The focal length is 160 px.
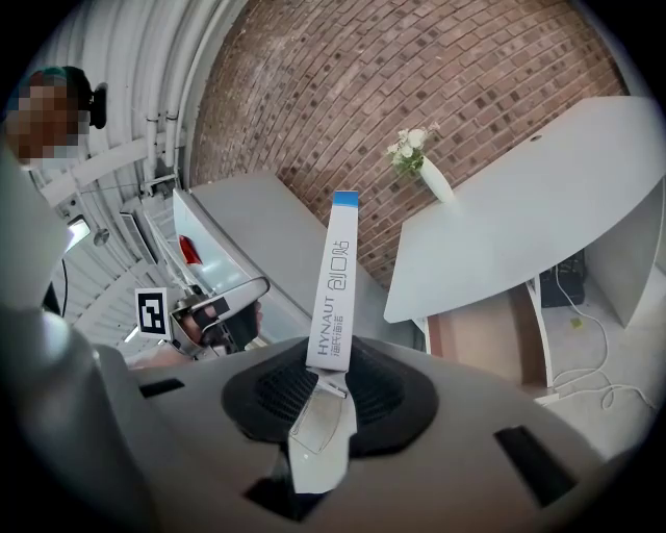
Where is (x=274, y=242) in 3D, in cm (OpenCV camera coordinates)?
(-24.8, -8.5, 62.3)

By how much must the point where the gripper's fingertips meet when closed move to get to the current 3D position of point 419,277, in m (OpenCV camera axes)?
(0.223, -0.016, 0.264)

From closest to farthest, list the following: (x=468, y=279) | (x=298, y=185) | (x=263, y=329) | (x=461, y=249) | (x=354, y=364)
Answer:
(x=354, y=364) < (x=468, y=279) < (x=461, y=249) < (x=263, y=329) < (x=298, y=185)

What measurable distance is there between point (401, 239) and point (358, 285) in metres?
0.36

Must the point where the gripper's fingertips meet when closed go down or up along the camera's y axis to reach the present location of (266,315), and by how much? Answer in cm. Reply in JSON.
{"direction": "down", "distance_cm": 16.8}

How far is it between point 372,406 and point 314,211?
37.91 inches

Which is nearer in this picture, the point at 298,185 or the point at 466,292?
the point at 466,292

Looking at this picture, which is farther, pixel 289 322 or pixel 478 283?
pixel 289 322

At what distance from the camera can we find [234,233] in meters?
0.52

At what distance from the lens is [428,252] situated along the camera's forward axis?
1.366 feet

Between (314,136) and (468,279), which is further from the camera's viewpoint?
(314,136)

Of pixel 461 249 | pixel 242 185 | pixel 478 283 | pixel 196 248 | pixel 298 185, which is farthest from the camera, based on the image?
pixel 298 185

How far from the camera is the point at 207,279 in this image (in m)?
0.71

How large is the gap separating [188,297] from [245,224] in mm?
460

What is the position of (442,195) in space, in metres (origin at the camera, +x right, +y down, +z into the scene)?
(0.432, -0.270, 0.530)

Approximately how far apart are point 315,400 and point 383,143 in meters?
2.21

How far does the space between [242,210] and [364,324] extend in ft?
2.54

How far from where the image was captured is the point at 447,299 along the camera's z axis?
0.26 m

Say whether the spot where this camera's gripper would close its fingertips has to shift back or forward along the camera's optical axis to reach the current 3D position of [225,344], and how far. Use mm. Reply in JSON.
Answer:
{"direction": "forward", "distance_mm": 78}

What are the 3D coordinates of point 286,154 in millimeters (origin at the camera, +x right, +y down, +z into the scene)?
(-271, -614, 775)

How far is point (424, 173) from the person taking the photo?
51.9 cm

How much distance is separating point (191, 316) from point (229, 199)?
1.933 feet

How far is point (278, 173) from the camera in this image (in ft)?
2.84

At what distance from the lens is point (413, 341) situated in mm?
1014

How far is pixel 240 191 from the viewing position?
2.025 ft

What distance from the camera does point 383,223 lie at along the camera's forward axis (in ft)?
2.65

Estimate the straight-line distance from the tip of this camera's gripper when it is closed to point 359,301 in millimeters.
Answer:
738
